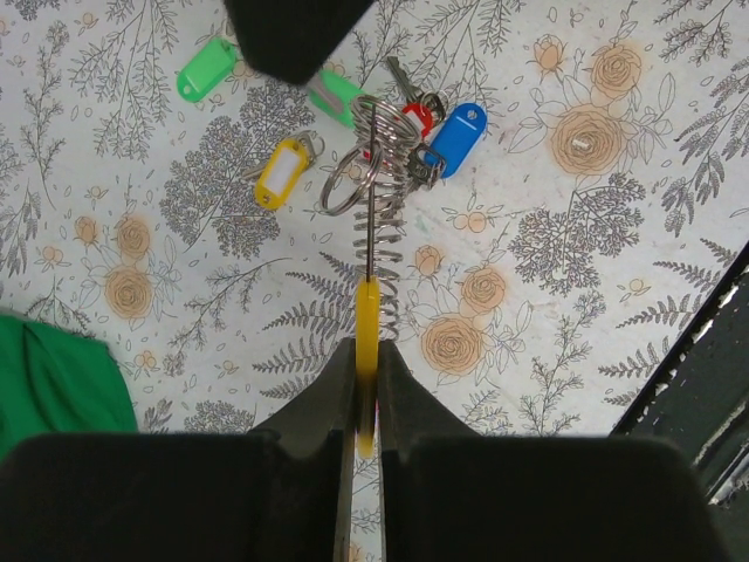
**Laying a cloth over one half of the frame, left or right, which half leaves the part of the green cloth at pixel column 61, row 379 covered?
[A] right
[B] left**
[B] left

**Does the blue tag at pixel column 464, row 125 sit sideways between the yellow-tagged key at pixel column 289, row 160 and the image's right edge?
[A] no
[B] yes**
[B] yes

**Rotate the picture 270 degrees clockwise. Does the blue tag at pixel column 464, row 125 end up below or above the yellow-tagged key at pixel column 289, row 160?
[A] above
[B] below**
[A] above

